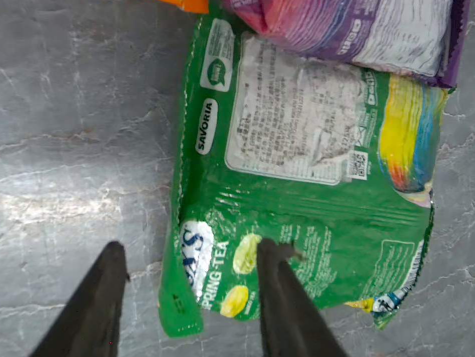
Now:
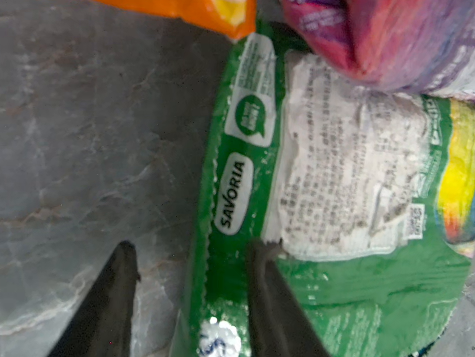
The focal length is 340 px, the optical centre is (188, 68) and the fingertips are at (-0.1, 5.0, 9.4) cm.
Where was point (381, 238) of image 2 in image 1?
[324, 170]
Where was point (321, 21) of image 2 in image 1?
[243, 1]
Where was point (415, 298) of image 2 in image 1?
[366, 230]
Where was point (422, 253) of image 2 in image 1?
[367, 192]
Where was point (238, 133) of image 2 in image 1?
[208, 85]
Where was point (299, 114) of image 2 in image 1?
[251, 72]
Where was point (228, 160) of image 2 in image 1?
[203, 104]
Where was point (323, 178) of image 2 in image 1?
[268, 115]
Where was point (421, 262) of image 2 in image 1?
[367, 200]
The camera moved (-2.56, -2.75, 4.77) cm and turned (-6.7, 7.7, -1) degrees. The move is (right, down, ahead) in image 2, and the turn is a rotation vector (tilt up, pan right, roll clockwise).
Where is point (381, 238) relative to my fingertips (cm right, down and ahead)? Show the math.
In image 1: (324, 170)
Lens distortion: small
Corrected for the turn = (324, 170) rotated by (6.7, -7.7, 1) degrees = (269, 126)
Parallax in x = 269 - 381 = -112 px
Pixels from centre = 269 - 188 = 81 px
Depth = (focal length · move right - pixels from centre · move ahead) / parallax = (340 · (-2.56) - 81 · 4.77) / (-112) = (-870.4 - 386.37) / (-112) = -1256.77 / (-112) = 11.2 cm
Right of the camera ≈ 6.3 cm
Down from the camera ≈ 5.2 cm
From the fingertips = (right, down, depth) - fingertips = (6.3, 5.2, 11.2) - (-0.1, 5.0, 9.4) = (6.4, 0.2, 1.8) cm
Between the fingers? no
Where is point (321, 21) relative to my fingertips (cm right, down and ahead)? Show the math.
In image 1: (243, 1)
Lens distortion: small
Corrected for the turn = (243, 1) rotated by (6.7, -7.7, 1) degrees = (199, -40)
Parallax in x = 199 - 321 = -122 px
Pixels from centre = 199 - 188 = 11 px
Depth = (focal length · move right - pixels from centre · move ahead) / parallax = (340 · (-2.56) - 11 · 4.77) / (-122) = (-870.4 - 52.47) / (-122) = -922.87 / (-122) = 7.6 cm
Right of the camera = (x - centre x) · depth / focal length = (321 - 188) · 7.6 / 340 = 3.0 cm
Down from the camera = (y - centre y) · depth / focal length = (21 - 68) · 7.6 / 340 = -1.1 cm
From the fingertips = (right, down, depth) - fingertips = (3.0, -1.1, 7.6) - (-0.1, 5.0, 9.4) = (3.1, -6.1, -1.8) cm
Between the fingers? no
